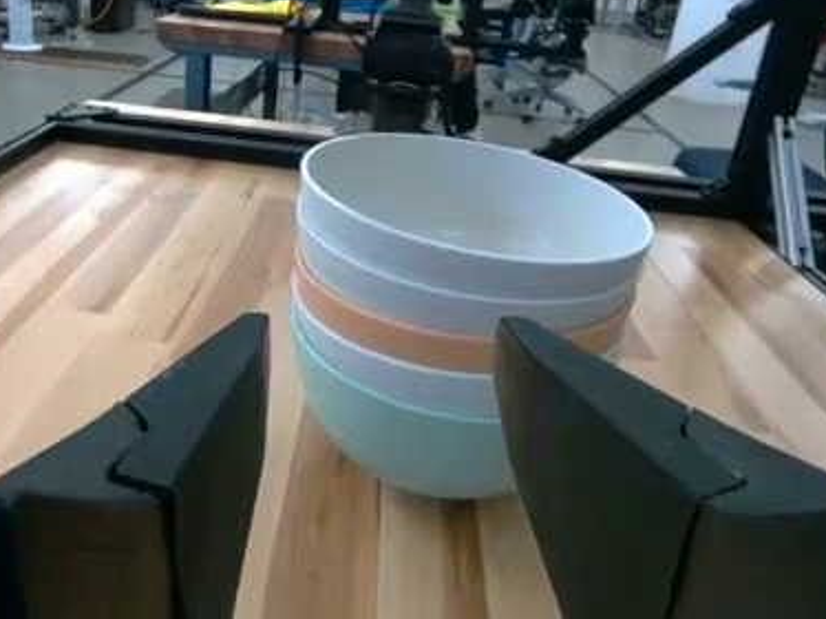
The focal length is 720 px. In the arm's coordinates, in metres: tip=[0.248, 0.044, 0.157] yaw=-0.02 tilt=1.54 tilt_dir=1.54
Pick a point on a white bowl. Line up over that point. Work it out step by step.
White bowl: at (464, 213)
Going straight down, the gripper lands: below the image
Gap right in the image ≈ 0.065 m
Gap up in the image ≈ 0.249 m
Image right, in the arm's axes = (cos(yaw), sin(yaw)) = (cos(-0.02), sin(-0.02)) = (1.000, -0.020)
Image up, in the arm's axes = (-sin(yaw), cos(yaw)) = (0.020, 1.000)
Move = gap right · image right + gap up · image up = 0.065 · (1.000, -0.020) + 0.249 · (0.020, 1.000) = (0.070, 0.248) m
Goal = tip + move = (0.248, 0.044) + (0.070, 0.248) = (0.318, 0.292) m
Length of the move = √(0.070² + 0.248²) = 0.258 m
Lined up already (within 0.02 m)? 0.258 ≥ 0.02, so no
